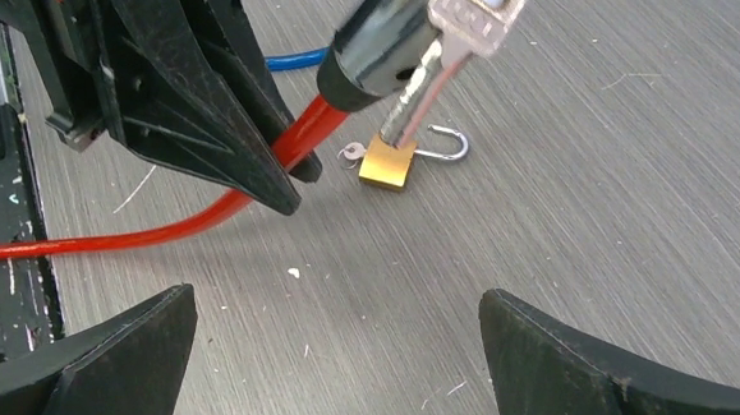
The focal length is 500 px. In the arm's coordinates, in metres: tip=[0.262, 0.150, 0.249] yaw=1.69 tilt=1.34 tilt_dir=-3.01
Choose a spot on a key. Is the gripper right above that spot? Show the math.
Key: pixel (473, 15)
Going straight down, the gripper lands at: (358, 409)
Offset right in the image ~ 0.032 m
Offset up in the image ~ 0.032 m
Image right, in the arm's axes = (cos(yaw), sin(yaw)) = (cos(1.69), sin(1.69)) = (-0.119, 0.993)
Image up, in the arm's axes = (-sin(yaw), cos(yaw)) = (-0.993, -0.119)
Move = offset right * image right + offset up * image up = 0.032 * (-0.119, 0.993) + 0.032 * (-0.993, -0.119) = (-0.036, 0.028) m
Goal = tip + move = (0.262, 0.150) + (-0.036, 0.028) = (0.226, 0.178) m
Length of the move = sqrt((-0.036)**2 + 0.028**2) = 0.046 m
Lined up (within 0.02 m)? 0.046 >= 0.02, so no
